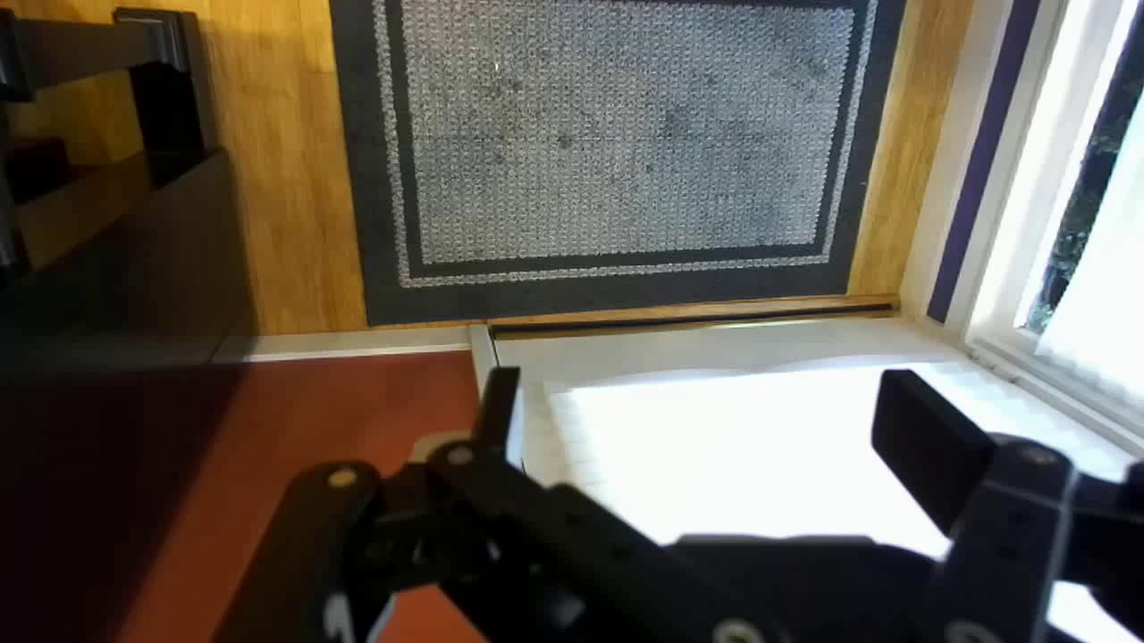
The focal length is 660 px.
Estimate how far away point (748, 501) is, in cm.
101.9
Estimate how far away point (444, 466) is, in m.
0.113
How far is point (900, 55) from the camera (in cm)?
144.2
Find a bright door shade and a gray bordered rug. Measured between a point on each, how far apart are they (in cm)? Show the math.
Bright door shade: pixel (716, 456), depth ≈ 111.9 cm
Gray bordered rug: pixel (626, 143), depth ≈ 138.4 cm
Gap across the image ≈ 62.3 cm
Depth gap = 138.4 − 111.9 = 26.5 cm
Total distance = √(gap across the image² + depth gap²) = √(62.3² + 26.5²) = 67.7 cm
